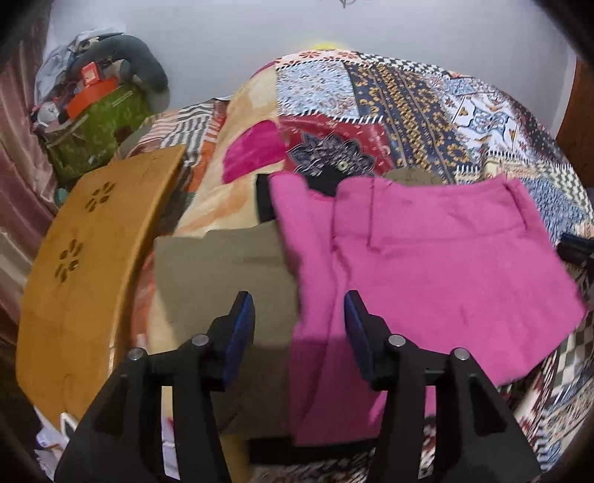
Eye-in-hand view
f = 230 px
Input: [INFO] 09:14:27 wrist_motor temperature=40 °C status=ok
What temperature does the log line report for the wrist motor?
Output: 40 °C
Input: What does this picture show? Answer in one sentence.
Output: It shows black gripper fingers in front of pink and olive-brown cloth lying on a multicoloured patterned cover, with a wooden board off to the left.
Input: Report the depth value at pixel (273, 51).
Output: It's about 82.2 cm away.
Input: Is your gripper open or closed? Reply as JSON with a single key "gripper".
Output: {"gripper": "open"}
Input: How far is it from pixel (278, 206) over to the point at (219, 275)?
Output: Looks like 5.5 cm.
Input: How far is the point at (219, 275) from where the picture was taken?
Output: Looks like 13.1 cm.
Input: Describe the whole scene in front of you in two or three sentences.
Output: A bright pink piece of clothing or cloth lies beside an olive-brown folded cloth on a bed or similar surface covered with a colourful patterned fabric. To the left there is a wooden board with dark flower-shaped marks, with a green container full of assorted items behind it. A pale wall fills the background, and black gripper fingers reach in from the bottom.
